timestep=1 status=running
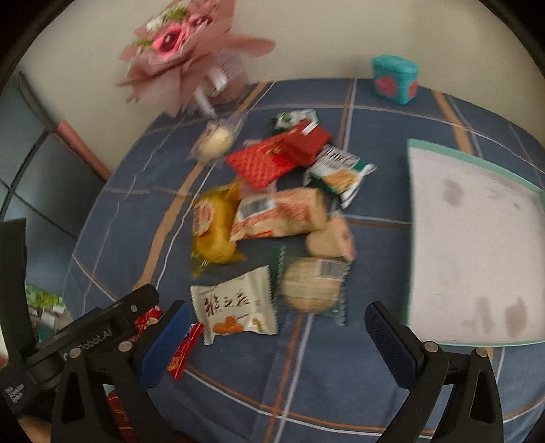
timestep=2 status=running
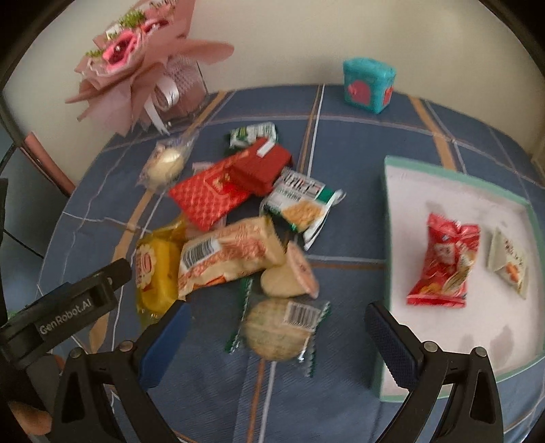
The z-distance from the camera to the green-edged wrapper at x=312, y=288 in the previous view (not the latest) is 17.3 centimeters.
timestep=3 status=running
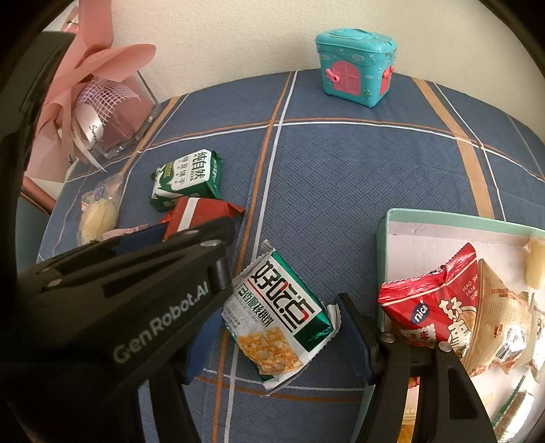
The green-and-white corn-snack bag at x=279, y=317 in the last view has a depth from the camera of 10.1 centimeters.
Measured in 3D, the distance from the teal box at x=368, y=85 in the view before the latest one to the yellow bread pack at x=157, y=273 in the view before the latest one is 37.8 centimeters.
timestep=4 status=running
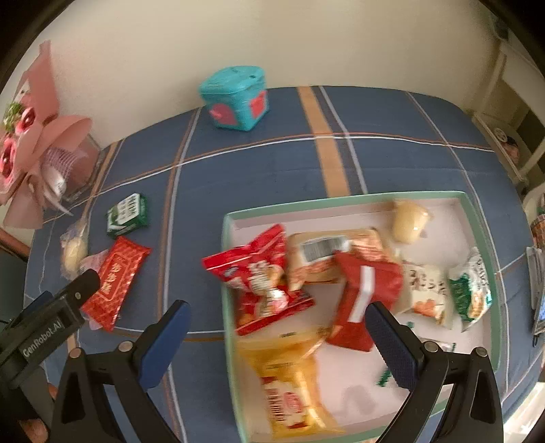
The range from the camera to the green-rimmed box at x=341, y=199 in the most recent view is 19.1 centimeters.
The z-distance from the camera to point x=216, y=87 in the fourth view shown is 21.3 centimeters.
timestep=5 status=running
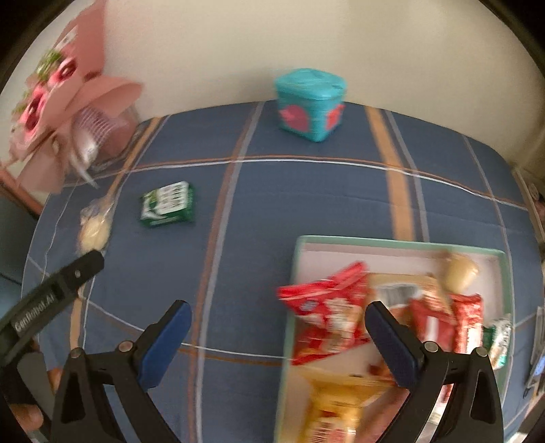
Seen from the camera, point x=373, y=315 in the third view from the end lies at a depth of 11.5 centimeters.
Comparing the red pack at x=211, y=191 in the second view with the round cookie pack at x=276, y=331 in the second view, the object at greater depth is the red pack.
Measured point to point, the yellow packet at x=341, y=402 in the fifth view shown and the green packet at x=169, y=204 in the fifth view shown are 25.5 centimeters apart.
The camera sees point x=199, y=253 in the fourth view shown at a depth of 21.8 centimeters.
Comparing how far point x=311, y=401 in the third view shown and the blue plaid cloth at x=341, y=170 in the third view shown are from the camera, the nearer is point x=311, y=401 in the third view shown.
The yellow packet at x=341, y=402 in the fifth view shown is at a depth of 11.2 centimeters.
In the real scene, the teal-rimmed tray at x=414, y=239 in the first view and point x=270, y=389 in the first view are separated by 18.9 centimeters, point to point.
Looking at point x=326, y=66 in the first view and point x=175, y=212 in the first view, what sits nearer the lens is point x=175, y=212 in the first view.
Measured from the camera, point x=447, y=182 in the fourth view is 21.3 centimeters away.
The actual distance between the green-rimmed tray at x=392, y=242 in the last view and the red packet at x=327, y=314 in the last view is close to 9.7 centimeters.
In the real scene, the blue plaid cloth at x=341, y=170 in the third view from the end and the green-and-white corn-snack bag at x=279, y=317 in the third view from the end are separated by 12.0 centimeters, point to point.
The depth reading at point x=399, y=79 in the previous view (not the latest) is 28.2 centimeters.
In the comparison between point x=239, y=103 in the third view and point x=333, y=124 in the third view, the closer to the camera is point x=333, y=124 in the third view.
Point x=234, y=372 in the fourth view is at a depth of 15.1 centimeters.
